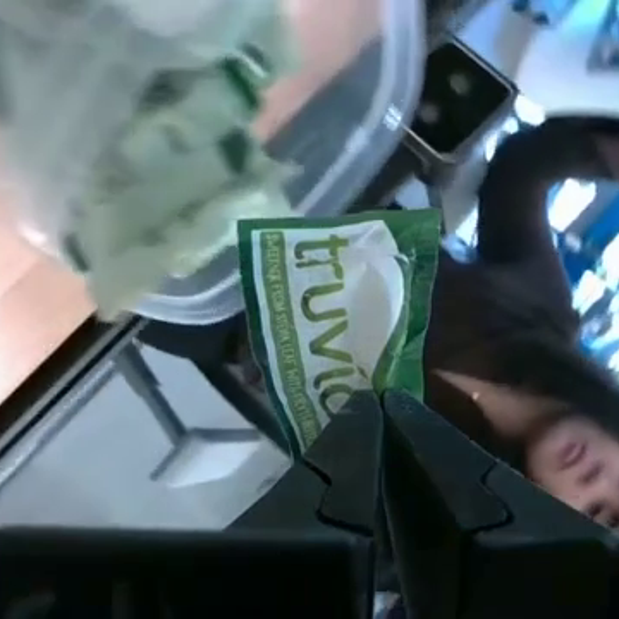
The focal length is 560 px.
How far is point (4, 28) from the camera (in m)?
0.096
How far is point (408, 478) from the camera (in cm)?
7.9
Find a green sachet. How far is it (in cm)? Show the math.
Location: (336, 272)
Opposite edges: (252, 339), (425, 327)
Size in the image = sqrt((425 - 252)^2 + (339 - 327)^2) = 173 px
Actual size ≈ 3.3 cm
Depth = focal length * actual size / size in the image = 560 * 3.3 / 173 = 10.7 cm
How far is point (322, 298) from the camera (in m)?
0.104
